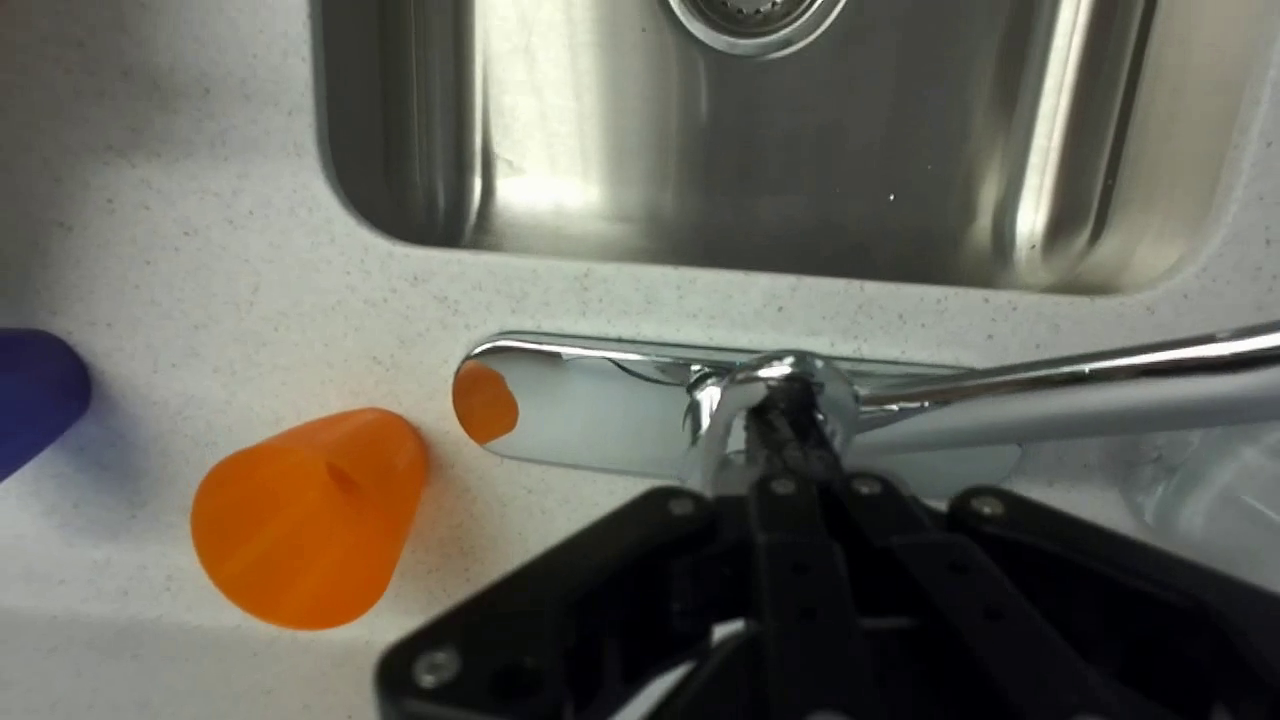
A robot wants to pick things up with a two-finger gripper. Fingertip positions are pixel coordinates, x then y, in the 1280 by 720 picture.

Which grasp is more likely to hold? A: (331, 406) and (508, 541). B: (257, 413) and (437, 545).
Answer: B

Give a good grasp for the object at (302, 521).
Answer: [[242, 431], [406, 579]]

